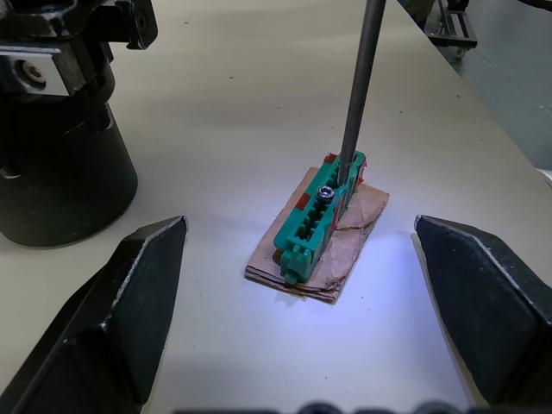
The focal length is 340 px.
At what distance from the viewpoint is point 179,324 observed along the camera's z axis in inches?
3.41

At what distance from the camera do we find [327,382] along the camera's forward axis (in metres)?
0.08

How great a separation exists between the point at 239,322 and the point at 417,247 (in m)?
0.06

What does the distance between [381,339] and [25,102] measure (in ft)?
0.33

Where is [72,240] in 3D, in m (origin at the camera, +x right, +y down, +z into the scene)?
(-0.065, 0.011, 0.107)

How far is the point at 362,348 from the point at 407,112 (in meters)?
0.11

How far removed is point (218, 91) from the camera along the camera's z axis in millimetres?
167

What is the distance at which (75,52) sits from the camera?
6.9 cm

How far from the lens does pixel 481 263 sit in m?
0.07

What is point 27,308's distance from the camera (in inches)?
3.48

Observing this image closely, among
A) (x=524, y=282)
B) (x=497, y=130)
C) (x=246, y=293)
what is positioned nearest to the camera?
(x=524, y=282)

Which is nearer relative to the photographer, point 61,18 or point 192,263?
point 61,18

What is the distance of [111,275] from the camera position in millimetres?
68

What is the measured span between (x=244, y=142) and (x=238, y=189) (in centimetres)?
2.7

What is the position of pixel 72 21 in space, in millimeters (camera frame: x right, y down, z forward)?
(-40, -36, 66)

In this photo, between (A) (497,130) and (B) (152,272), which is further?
(A) (497,130)

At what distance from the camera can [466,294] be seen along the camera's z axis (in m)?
0.07

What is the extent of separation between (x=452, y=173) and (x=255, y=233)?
0.07m

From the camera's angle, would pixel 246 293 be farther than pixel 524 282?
Yes

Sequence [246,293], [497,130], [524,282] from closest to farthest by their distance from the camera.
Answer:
[524,282], [246,293], [497,130]

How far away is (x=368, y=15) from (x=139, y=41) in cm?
5.3

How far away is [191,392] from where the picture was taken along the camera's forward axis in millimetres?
75

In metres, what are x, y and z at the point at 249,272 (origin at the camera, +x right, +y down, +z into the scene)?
(-0.007, 0.019, 0.097)
